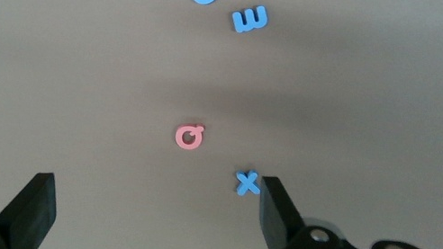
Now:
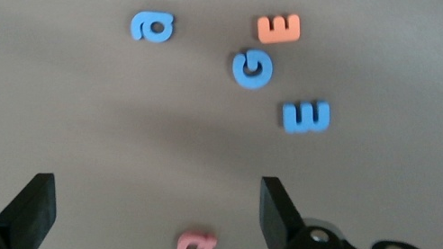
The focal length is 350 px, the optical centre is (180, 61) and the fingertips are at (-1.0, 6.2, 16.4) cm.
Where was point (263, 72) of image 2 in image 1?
out of view
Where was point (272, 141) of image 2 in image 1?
[229, 42]
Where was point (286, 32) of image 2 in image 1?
out of view
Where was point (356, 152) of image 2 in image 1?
[292, 40]
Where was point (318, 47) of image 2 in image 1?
out of view
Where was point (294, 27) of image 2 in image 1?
out of view
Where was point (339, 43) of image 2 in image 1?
out of view
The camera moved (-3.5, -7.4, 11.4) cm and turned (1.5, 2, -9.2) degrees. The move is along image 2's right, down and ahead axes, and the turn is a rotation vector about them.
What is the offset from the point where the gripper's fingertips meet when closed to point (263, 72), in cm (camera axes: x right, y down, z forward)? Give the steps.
Match in image 1: out of view, so can't triangulate
Depth ≈ 28.5 cm
Right of the camera = (x - centre x) * depth / focal length = (263 - 180) * 28.5 / 350 = 6.8 cm
Down from the camera = (y - centre y) * depth / focal length = (72 - 61) * 28.5 / 350 = 0.9 cm
From the fingertips = (right, down, depth) - fingertips = (6.8, 0.9, 28.5) - (-1.0, 6.2, 16.4) = (7.8, -5.3, 12.1) cm
Would closing now pinch that exact spot? no
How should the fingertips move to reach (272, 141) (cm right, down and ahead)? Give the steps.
Match in image 1: (229, 42)
Lens distortion: small
Without the rotation = (229, 42) rotated by (-1.5, -2, 9.2) degrees = (218, 58)
Disparity in y = 58 - 141 = -83 px
Pixels from centre = 58 - 61 = -3 px
Depth = (focal length * move down - pixels from centre * move ahead) / disparity = (350 * (-7.4) - (-3) * 11.4) / (-83) = (-2590 - (-34.2)) / (-83) = -2555.8 / (-83) = 30.8 cm
Right of the camera = (x - centre x) * depth / focal length = (272 - 180) * 30.8 / 350 = 8.1 cm
Down from the camera = (y - centre y) * depth / focal length = (141 - 61) * 30.8 / 350 = 7.0 cm
From the fingertips = (right, down, depth) - fingertips = (8.1, 7.0, 30.8) - (-1.0, 6.2, 16.4) = (9.1, 0.8, 14.4) cm
Would closing now pinch that exact spot? no
